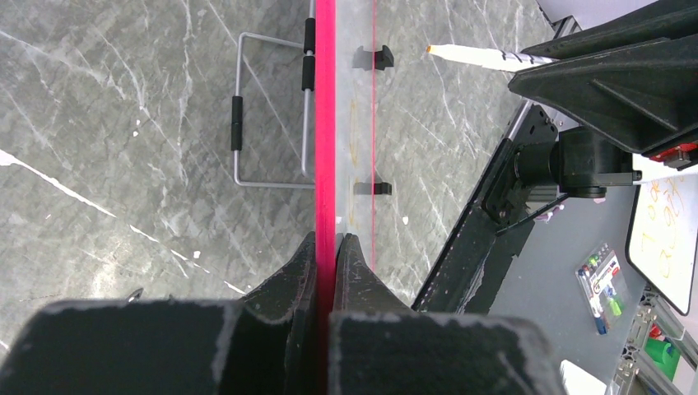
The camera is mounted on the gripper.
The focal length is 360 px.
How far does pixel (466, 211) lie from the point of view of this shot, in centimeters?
50.0 cm
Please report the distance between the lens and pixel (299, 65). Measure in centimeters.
38.2 cm
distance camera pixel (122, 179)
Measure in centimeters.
30.8 cm
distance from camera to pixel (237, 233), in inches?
13.9 in
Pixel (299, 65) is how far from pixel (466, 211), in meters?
0.297 m
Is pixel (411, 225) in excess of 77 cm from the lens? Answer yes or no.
No
